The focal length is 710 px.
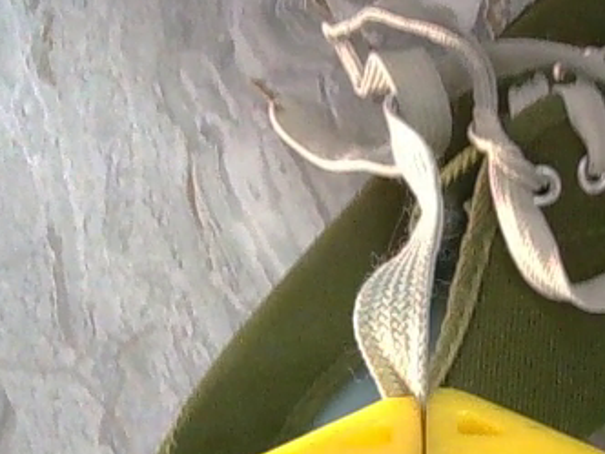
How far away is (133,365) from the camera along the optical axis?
247 mm

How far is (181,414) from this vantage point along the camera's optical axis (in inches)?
7.33

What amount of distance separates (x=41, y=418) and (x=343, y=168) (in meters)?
0.134

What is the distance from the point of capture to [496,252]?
14.1 centimetres

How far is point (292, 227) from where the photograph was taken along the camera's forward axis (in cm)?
23.5

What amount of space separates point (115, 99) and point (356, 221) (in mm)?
135

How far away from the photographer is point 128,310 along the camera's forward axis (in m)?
0.253

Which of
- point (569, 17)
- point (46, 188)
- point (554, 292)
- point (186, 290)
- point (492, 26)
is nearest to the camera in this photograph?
point (554, 292)

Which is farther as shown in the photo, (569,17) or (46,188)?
(46,188)

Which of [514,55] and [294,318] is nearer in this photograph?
[514,55]

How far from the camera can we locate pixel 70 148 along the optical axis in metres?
0.281

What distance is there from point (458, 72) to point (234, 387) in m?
0.094

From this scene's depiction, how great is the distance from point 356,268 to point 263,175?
2.98 inches

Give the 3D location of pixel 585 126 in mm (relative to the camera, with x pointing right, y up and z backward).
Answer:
(56, 20, -134)

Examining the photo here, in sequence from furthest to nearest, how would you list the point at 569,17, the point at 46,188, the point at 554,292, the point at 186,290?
the point at 46,188 > the point at 186,290 > the point at 569,17 > the point at 554,292

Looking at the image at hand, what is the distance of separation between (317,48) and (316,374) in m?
0.119

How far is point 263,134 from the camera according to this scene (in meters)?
0.248

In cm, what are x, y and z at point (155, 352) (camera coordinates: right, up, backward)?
(-4.6, -4.0, -24.5)

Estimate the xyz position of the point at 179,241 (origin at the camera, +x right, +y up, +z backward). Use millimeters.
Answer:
(-41, -4, -251)

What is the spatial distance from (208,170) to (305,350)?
9.4 centimetres

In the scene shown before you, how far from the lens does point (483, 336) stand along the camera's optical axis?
0.145 metres

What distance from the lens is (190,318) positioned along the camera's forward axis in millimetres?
243

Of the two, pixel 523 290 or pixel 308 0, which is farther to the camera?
pixel 308 0
